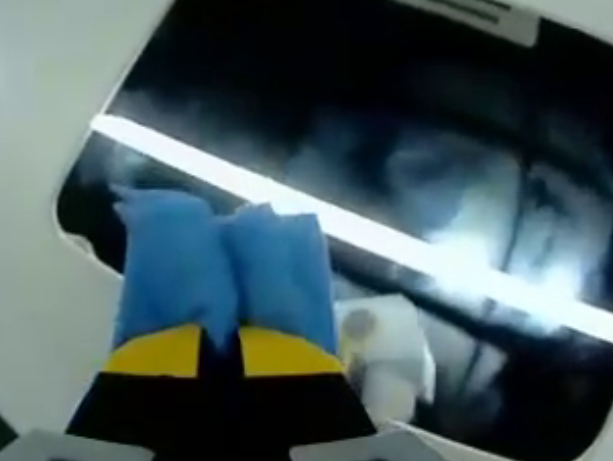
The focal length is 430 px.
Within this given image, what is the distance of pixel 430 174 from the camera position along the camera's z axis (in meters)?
0.138

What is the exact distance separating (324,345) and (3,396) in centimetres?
13.7

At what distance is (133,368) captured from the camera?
86 mm

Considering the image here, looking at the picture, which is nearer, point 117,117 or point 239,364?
point 239,364

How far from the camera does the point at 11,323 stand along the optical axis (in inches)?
5.88

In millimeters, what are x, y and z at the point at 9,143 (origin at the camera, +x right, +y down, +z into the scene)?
(-144, -38, 171)

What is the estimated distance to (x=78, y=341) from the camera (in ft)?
0.474

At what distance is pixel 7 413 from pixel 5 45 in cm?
20.5

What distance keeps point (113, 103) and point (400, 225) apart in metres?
0.126

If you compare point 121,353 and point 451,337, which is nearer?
point 121,353

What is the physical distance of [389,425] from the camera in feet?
0.401

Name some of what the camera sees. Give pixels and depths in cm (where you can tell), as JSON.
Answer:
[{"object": "folded blue cleaning cloth", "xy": [212, 266], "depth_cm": 11.6}, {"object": "mirror", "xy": [440, 107]}]

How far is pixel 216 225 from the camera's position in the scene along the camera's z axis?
12.1 cm

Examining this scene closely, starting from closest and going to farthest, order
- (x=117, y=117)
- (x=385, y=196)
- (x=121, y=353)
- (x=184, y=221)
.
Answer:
(x=121, y=353)
(x=184, y=221)
(x=385, y=196)
(x=117, y=117)

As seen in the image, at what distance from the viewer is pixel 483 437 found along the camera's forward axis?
11.8cm

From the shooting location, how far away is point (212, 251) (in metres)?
0.117

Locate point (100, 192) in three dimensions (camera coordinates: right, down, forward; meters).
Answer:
(-0.079, -0.013, 0.153)

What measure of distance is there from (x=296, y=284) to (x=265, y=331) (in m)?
0.015
